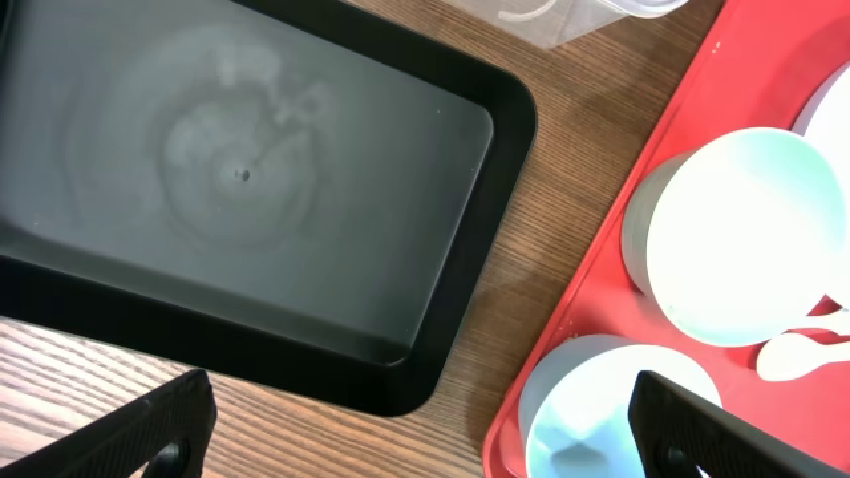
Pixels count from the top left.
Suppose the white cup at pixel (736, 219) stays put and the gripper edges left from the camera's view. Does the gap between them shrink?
No.
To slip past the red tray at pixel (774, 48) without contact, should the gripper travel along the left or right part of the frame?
Left.
